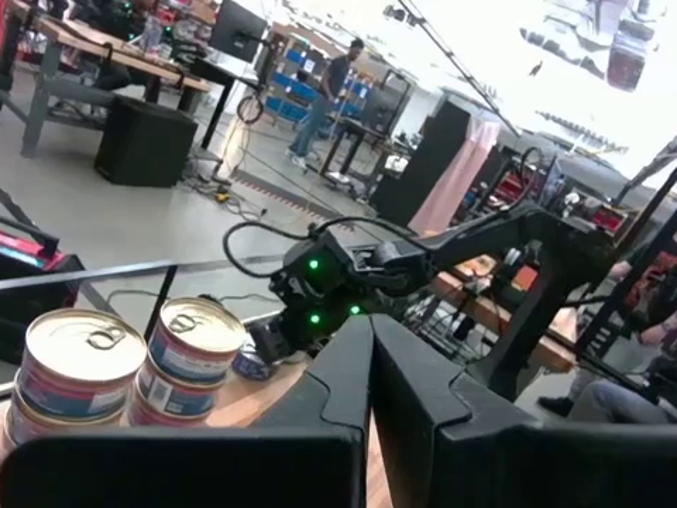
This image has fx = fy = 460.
[request] For this photo, is pixel column 557, row 459 or pixel column 521, row 88 closer to the camera? Answer in a sentence.
[reply] From the camera's viewpoint, the closer of pixel column 557, row 459 and pixel column 521, row 88 is pixel column 557, row 459.
[request] Is the camera more than 11m away from pixel column 294, row 202?
[reply] nope
[request] Pixel column 305, row 215 closer than pixel column 182, row 110?
[reply] nope
[request] What's the distance from my viewpoint to pixel column 628, row 158? Answer in a sentence.
[reply] The camera sees pixel column 628, row 158 at a depth of 4.49m.
[request] Depth reading at pixel column 602, row 162? Answer in a sentence.
[reply] From the viewpoint of this photo, pixel column 602, row 162 is 4.60m away.
[request] Distance, pixel column 557, row 459 to pixel column 294, row 202? Answer in a sentence.
[reply] The distance of pixel column 557, row 459 from pixel column 294, row 202 is about 4.76m.
